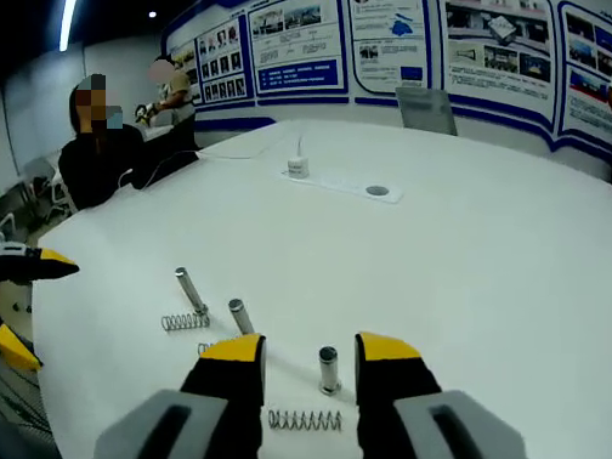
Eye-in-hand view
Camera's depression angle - 34°
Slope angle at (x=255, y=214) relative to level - 0°
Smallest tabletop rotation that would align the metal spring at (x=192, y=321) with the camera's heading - 83°
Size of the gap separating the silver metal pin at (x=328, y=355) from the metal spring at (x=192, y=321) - 13.0cm
